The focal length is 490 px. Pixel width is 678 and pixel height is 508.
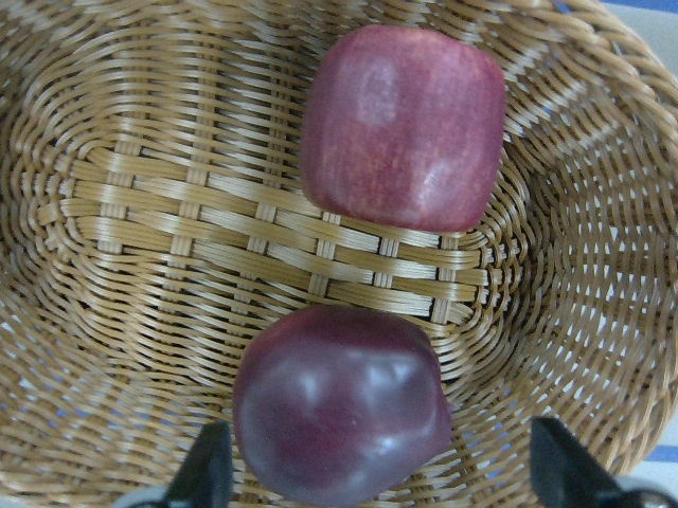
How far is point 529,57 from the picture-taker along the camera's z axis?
194 mm

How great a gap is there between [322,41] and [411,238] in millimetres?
97

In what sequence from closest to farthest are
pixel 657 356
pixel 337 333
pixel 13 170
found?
pixel 337 333 → pixel 657 356 → pixel 13 170

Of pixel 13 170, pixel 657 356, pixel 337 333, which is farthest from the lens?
pixel 13 170

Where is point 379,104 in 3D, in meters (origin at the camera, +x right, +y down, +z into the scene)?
(0.013, -0.049, 0.161)

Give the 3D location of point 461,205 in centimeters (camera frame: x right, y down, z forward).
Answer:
(4.1, -1.6, 16.8)

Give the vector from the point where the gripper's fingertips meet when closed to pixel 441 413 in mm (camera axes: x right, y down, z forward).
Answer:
(24, 0, 17)

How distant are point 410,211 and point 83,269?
0.158 metres

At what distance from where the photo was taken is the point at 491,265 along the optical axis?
0.241 m

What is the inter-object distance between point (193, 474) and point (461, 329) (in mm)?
161

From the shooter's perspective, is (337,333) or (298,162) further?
(298,162)

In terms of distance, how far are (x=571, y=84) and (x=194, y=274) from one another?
181 millimetres

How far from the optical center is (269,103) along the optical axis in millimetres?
225

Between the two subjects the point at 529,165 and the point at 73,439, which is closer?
the point at 73,439

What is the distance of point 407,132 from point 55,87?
15.9cm

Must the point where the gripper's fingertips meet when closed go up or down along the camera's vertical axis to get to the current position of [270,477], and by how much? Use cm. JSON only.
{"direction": "down", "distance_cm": 2.0}

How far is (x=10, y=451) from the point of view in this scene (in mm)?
192

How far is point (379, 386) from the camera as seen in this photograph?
0.546ft

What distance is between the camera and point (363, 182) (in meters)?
0.164

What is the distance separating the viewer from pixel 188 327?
237mm

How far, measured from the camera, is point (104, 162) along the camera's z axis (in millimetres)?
222

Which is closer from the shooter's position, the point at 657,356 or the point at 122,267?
the point at 657,356

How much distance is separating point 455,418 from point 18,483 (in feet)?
0.627

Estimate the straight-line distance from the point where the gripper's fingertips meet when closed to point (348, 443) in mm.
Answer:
13

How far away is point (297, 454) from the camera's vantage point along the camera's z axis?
0.549 feet

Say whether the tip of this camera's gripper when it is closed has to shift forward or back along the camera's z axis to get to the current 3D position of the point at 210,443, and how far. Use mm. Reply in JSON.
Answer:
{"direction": "back", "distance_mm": 29}

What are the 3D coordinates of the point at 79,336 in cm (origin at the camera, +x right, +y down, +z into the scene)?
(-12.6, 3.9, 23.6)
